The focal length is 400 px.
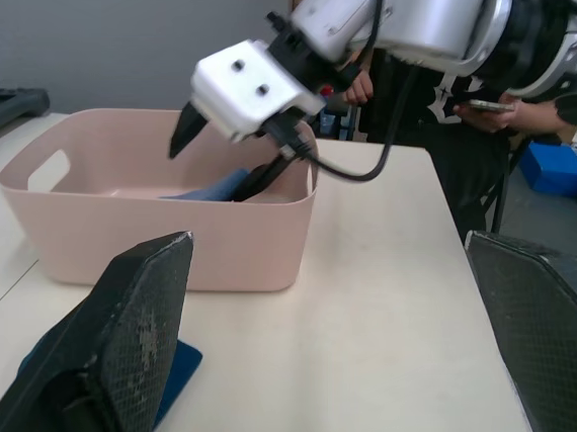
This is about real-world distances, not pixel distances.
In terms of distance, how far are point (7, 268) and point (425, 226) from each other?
0.409 meters

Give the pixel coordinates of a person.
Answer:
(498,104)

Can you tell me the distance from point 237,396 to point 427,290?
0.602 feet

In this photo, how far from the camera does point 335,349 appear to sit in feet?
0.980

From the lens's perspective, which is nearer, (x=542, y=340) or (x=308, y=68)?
(x=542, y=340)

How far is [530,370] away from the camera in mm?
74

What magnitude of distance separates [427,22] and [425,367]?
0.229m

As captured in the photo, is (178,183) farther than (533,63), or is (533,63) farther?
(178,183)

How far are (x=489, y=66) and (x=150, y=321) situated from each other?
0.838 feet

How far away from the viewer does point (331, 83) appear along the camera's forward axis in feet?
0.884

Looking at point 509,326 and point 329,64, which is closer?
point 509,326

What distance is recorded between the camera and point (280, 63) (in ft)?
0.805

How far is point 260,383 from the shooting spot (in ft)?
0.906

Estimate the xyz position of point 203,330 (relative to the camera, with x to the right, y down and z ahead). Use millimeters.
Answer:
(-65, 88, 311)

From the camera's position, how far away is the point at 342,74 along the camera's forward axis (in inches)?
10.41

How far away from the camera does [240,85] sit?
21.8 cm

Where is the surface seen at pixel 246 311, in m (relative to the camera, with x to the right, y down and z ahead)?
(-0.034, 0.077, 0.327)

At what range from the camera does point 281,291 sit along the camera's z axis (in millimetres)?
345
